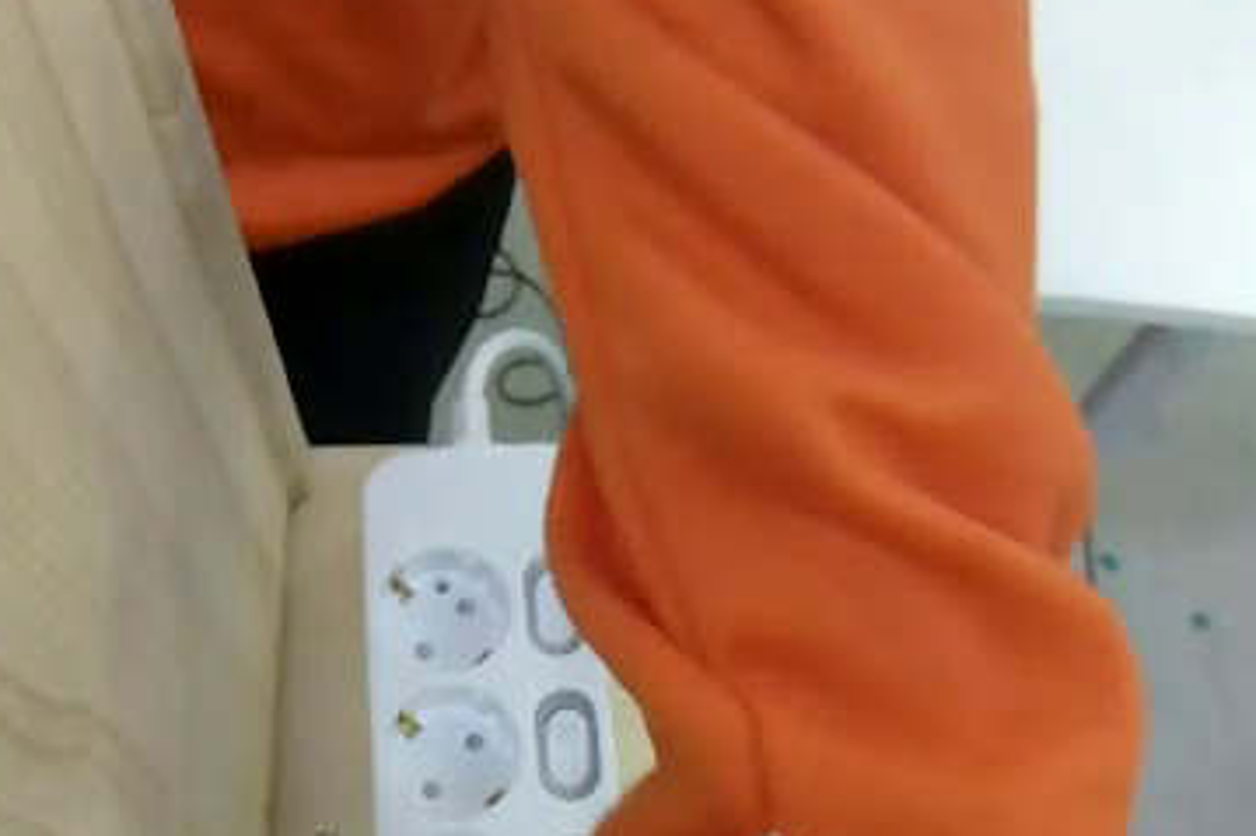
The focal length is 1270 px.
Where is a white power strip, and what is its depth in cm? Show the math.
Pixel: (491, 701)
Endpoints: (376, 758), (610, 737)
Apparent span = sqrt((610 - 376)^2 + (758 - 737)^2) = 235 px
Physical span: about 6.7 cm
Distance = focal length * physical span / apparent span = 1270 * 6.7 / 235 = 36.2 cm
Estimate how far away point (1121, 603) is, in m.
1.405
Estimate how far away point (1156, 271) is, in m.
0.541
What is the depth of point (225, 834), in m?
0.337
